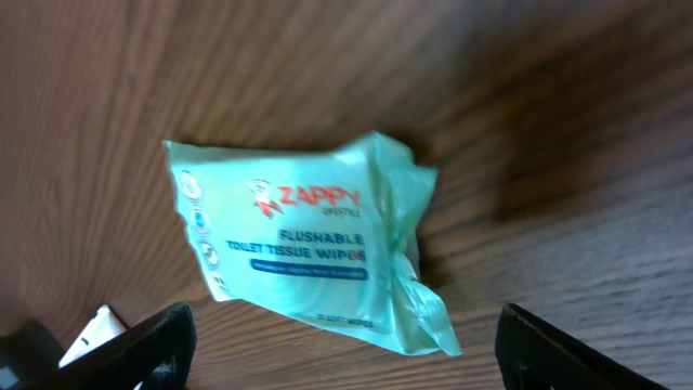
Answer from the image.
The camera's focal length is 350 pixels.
Going by the picture from the wrist, should the gripper shift up or shift down to point at the teal packet at pixel (301, 218)? Answer: up
If the gripper moves 20 millimetres in the direction it points, is it still short of the teal packet at pixel (301, 218), or not? Answer yes or no. Answer: yes
For the teal packet at pixel (301, 218), what's the left/right correction for the gripper? (Unit: mm) A rough figure will do. Write numbers in words. Answer: fourteen millimetres left
